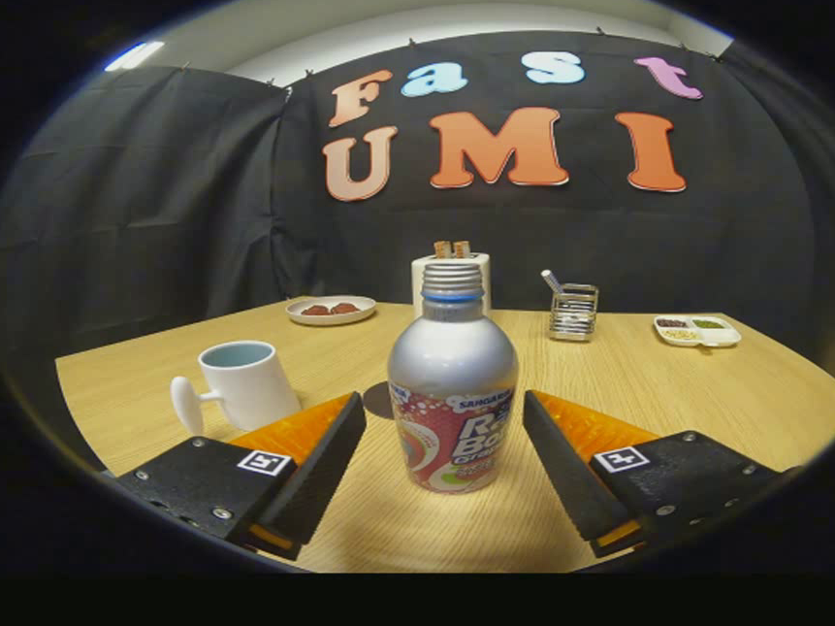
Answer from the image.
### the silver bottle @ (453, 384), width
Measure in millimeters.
65

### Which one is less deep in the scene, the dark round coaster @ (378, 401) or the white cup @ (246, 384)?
white cup

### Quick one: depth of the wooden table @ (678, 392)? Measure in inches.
10.9

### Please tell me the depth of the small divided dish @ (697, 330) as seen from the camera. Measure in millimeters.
439

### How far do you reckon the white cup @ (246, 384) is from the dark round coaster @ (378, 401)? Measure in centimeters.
15.4

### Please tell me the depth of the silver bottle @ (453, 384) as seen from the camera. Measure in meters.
0.139

